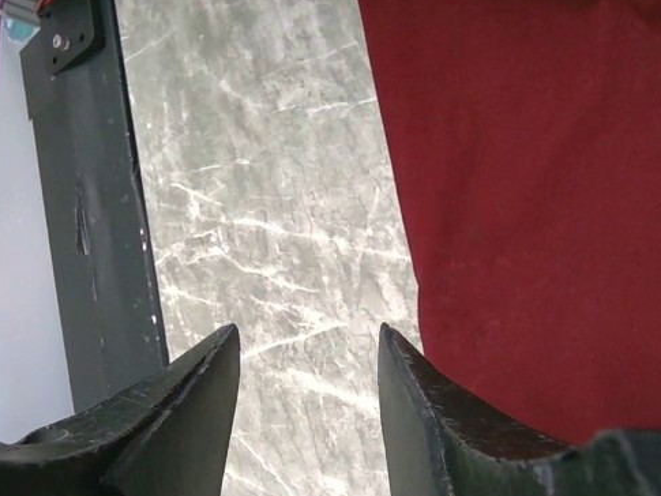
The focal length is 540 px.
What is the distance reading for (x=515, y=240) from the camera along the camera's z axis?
0.233 meters

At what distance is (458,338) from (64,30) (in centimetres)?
39.0

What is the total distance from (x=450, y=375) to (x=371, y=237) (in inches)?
3.13

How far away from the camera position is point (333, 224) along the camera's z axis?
0.956 ft

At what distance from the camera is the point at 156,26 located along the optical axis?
0.379 meters

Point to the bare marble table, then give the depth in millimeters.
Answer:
[274,222], 315 millimeters

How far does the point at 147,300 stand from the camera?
1.235ft

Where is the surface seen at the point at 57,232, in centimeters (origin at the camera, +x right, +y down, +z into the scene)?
(-22.5, -1.3, 43.9)

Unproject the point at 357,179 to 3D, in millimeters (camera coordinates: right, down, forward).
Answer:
(14, -36, 284)

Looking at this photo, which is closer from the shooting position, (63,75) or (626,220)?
(626,220)

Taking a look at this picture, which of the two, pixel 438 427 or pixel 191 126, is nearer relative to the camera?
pixel 438 427

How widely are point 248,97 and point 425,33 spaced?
118 mm

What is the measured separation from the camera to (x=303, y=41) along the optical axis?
30.6 centimetres

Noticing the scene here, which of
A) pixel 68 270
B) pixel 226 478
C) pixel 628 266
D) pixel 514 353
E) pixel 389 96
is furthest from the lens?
pixel 68 270

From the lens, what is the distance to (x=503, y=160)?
23.6cm

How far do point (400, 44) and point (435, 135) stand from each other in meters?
0.051

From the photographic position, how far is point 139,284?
381 millimetres

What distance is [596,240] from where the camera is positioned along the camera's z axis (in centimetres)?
21.5
